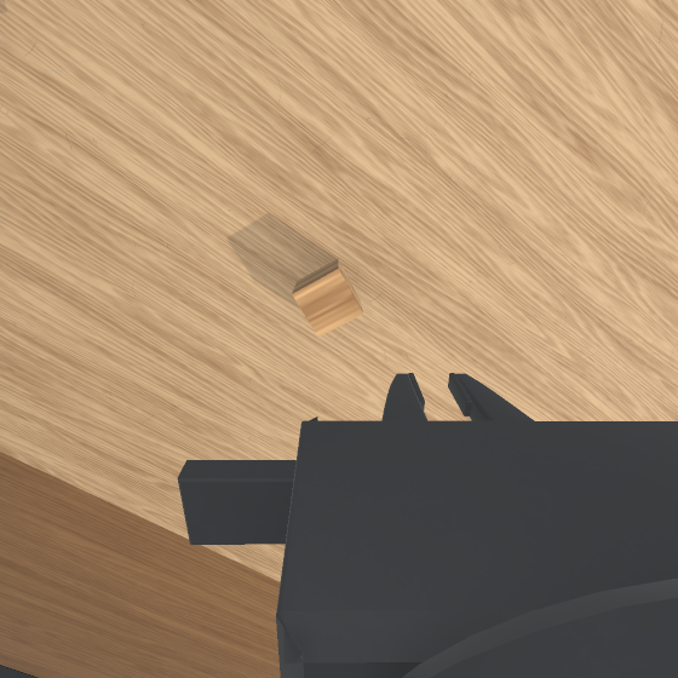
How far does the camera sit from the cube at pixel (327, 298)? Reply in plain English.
About 239 mm.
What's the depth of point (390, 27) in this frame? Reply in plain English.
About 214 mm from the camera.
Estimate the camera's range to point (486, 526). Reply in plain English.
Point (486, 526) sits about 45 mm away.
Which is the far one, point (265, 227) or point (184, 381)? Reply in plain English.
Farther: point (184, 381)
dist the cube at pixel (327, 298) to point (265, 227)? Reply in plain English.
Around 66 mm, point to point.
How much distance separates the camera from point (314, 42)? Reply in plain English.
Somewhere near 216 mm.
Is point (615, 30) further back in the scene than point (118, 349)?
Nope.
